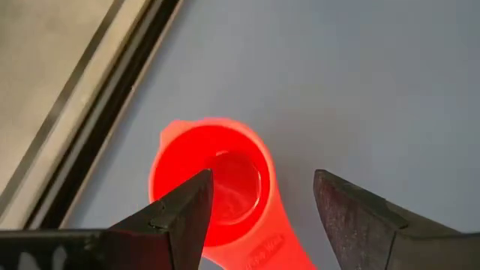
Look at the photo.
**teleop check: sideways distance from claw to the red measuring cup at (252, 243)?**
Approximately 0.005 meters to the left.

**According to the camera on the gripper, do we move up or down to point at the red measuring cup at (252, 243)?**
Down, in the image.

